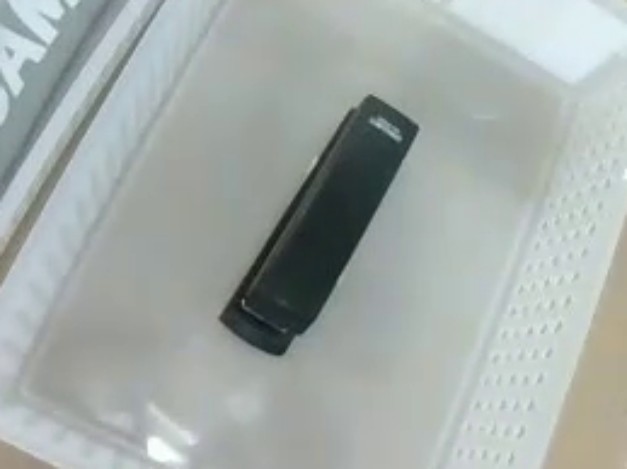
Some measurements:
Query: How wide is the small black stapler, for grasping purposes? (in centimetres) Use a full sentence.
Result: The breadth of the small black stapler is about 3.3 cm.
Query: depth of the small black stapler
(in centimetres) Use a full sentence.
Result: The distance from the camera to the small black stapler is 35.5 cm.
Query: Give me the longest visible dimension of the small black stapler. (in centimetres) Use a full sentence.
Result: In the real world, the longest dimension of the small black stapler is about 12.0 cm.
